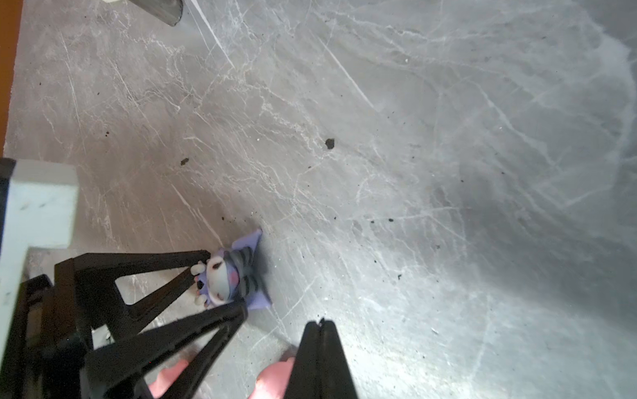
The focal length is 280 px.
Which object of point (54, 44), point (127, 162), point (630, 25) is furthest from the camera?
point (54, 44)

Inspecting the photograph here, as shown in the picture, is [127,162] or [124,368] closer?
[124,368]

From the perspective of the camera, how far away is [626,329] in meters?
0.12

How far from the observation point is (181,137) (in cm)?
24.8

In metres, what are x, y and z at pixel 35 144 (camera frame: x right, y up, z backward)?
(-0.410, 0.076, -0.394)

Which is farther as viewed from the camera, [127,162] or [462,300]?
[127,162]

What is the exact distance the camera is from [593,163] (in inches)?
4.77

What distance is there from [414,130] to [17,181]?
17.7cm

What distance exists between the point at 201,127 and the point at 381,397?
226 mm

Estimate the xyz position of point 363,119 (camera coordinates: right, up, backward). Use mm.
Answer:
(28, 48, -169)

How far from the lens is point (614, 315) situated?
0.12m

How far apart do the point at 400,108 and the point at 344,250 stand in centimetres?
8.8

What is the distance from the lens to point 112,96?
0.990ft

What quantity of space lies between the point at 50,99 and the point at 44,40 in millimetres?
95

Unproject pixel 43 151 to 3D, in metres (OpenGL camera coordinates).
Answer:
(-0.383, 0.064, -0.381)

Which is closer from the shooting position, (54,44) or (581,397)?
(581,397)

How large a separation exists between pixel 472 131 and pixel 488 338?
97mm

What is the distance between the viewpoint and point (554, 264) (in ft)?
0.42

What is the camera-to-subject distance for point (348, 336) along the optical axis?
0.17m

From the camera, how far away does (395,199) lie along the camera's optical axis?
0.529ft

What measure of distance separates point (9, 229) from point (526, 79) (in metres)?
0.23

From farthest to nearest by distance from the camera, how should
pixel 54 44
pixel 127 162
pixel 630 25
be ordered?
pixel 54 44
pixel 127 162
pixel 630 25

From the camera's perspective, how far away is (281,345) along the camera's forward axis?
19.8cm
